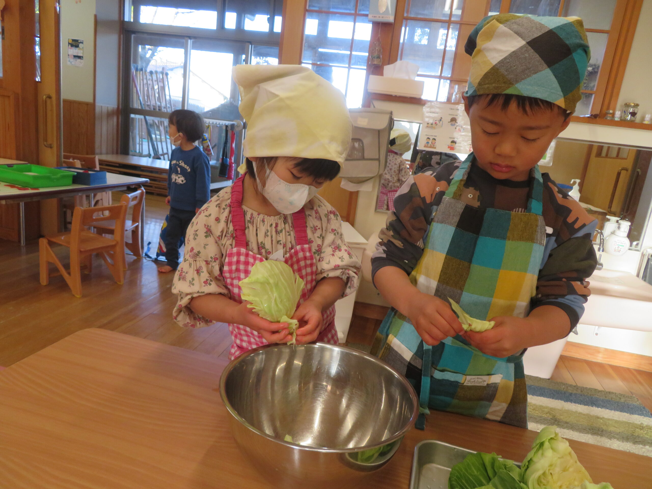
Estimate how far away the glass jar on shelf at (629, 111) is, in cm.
271.9
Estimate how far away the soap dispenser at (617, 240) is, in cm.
270.9
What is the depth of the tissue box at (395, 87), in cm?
288.9
